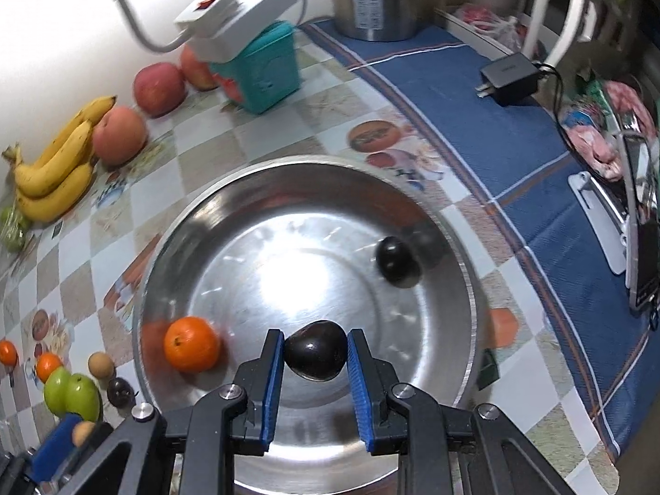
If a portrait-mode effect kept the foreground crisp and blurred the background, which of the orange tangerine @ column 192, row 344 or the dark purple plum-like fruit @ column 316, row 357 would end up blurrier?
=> The orange tangerine
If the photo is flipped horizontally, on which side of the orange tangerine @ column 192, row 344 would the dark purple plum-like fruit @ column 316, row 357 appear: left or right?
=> Left
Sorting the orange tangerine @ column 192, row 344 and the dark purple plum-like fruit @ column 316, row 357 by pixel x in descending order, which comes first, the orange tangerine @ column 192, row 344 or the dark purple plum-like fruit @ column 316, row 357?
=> The dark purple plum-like fruit
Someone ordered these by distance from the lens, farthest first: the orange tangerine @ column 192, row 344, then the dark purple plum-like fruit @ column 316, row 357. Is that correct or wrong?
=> Correct
